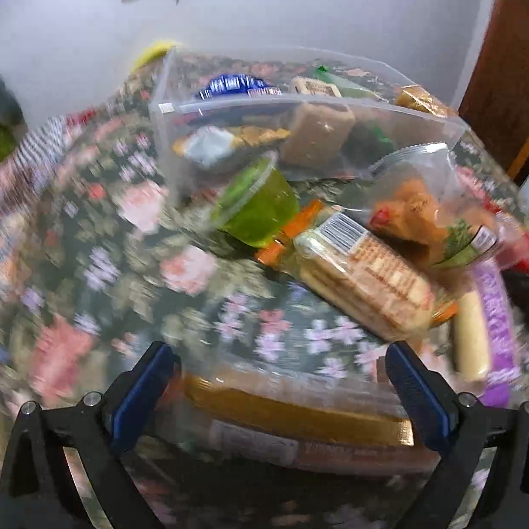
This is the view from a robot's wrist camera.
- What's the depth to the blue biscuit packet?
- Maybe 17.1 cm.
- Estimate the real-world distance between the blue biscuit packet at (227, 83) and the green jelly cup at (258, 202).
- ~12.6 cm
- Does the green jelly cup stretch wider than 2 cm? (yes/no)
- Yes
- Depth of the green jelly cup from the viewer?
- Its depth is about 13.0 cm.
